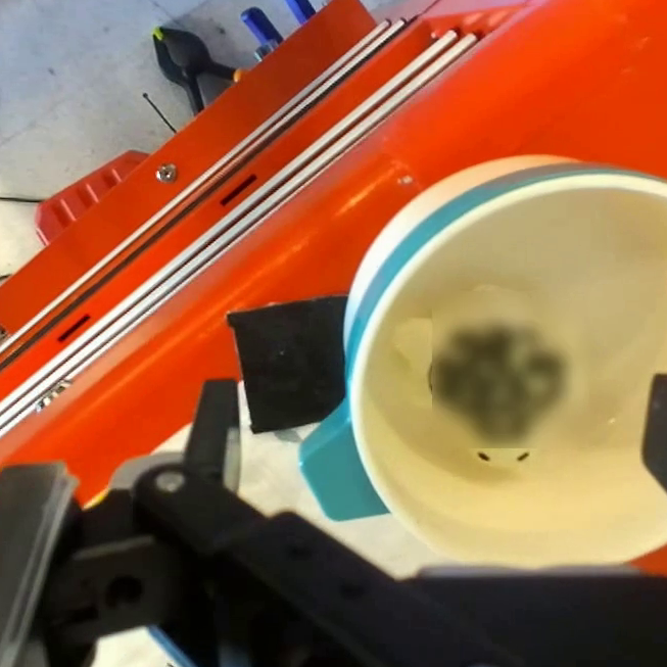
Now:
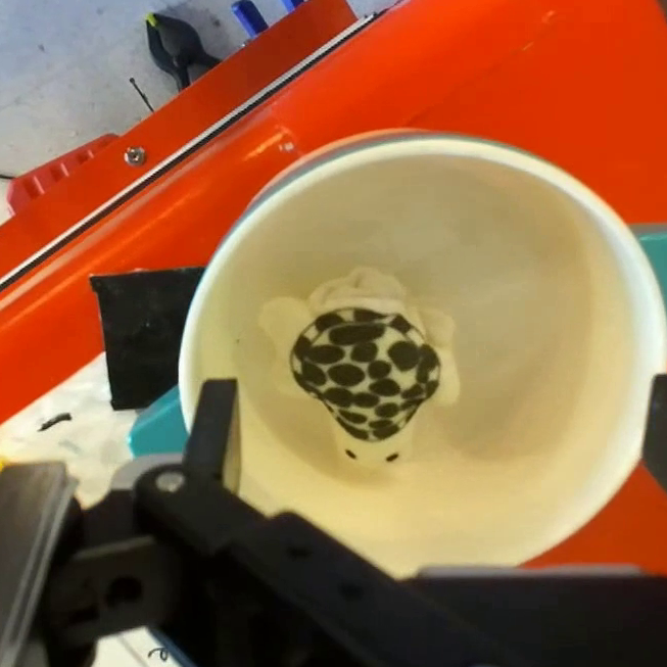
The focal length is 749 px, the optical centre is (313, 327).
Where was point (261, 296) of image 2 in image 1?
[397, 321]
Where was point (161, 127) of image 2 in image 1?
[191, 143]
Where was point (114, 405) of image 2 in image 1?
[253, 429]
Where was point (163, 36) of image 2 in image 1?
[171, 48]
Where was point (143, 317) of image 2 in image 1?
[276, 346]
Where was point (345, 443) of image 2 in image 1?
[478, 447]
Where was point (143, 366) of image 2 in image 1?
[279, 391]
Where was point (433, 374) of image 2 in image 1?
[562, 376]
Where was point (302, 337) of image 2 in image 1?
[439, 354]
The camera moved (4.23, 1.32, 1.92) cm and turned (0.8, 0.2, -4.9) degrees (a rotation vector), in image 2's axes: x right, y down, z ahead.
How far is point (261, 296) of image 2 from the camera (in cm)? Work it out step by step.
Match in image 1: (397, 321)
Lens distortion: small
Without the rotation = (397, 321) rotated by (-0.8, -0.2, 4.9) degrees = (394, 339)
Shift in x = 394 − 261 = 133 px
Pixels from centre = 394 − 313 = 81 px
Depth = (focal length × move right − pixels from centre × move ahead) ÷ shift = (749 × 4.23 − 81 × 1.92) ÷ 133 = (3168.27 − 155.52) ÷ 133 = 3012.75 ÷ 133 = 22.7 cm
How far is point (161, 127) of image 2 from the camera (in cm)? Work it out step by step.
Match in image 1: (191, 143)
Lens distortion: small
Without the rotation = (191, 143) rotated by (-0.8, -0.2, 4.9) degrees = (204, 144)
Shift in x = 204 − 161 = 43 px
Pixels from centre = 204 − 313 = -109 px
Depth = (focal length × move right − pixels from centre × move ahead) ÷ shift = (749 × 4.23 − (-109) × 1.92) ÷ 43 = (3168.27 − (-209.28)) ÷ 43 = 3377.55 ÷ 43 = 78.5 cm
